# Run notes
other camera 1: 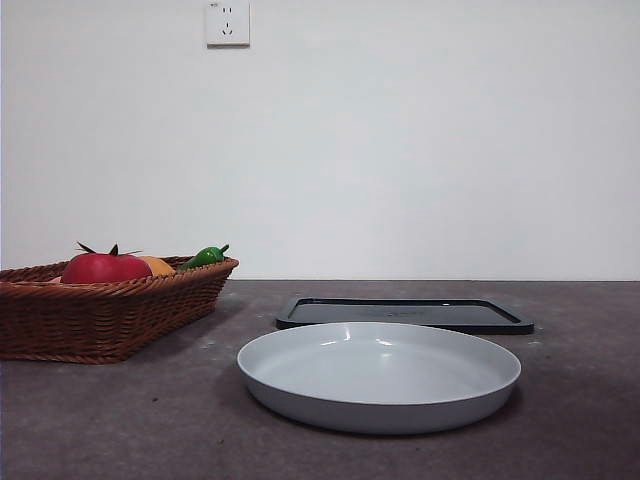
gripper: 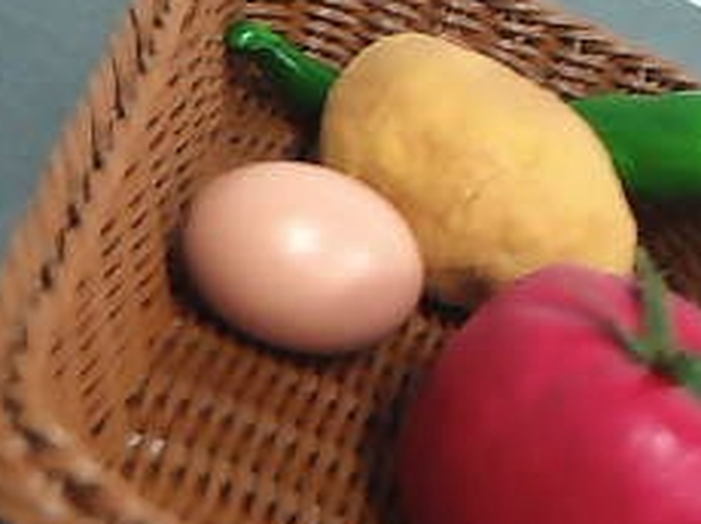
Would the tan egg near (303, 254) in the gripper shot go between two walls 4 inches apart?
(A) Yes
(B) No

(A) Yes

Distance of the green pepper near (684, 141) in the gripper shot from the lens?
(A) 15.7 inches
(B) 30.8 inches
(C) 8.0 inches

(A) 15.7 inches

